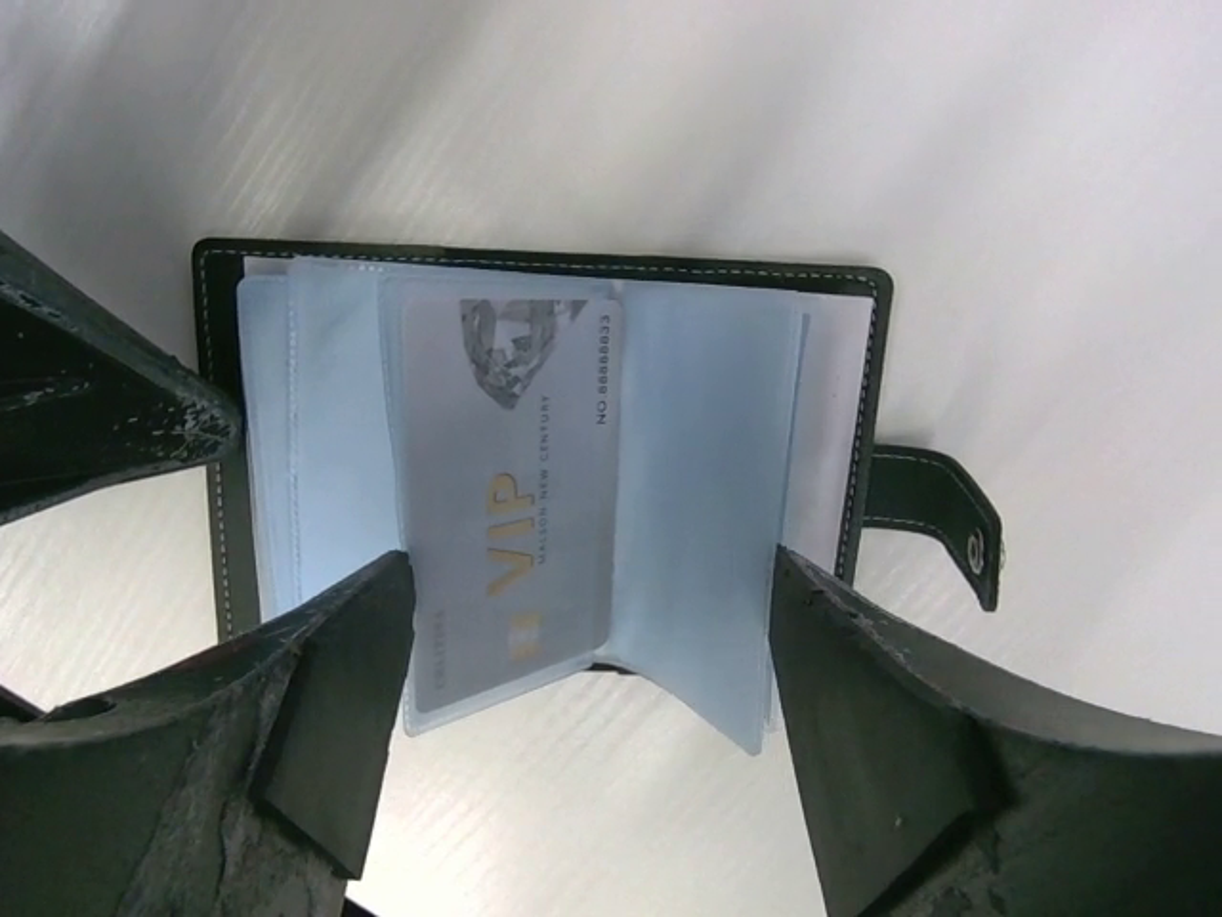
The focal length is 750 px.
[request] Give me a length estimate for the pale VIP credit card. Report lengths in m. Round it. Reply in plain English.
[reply] 0.08 metres end to end.
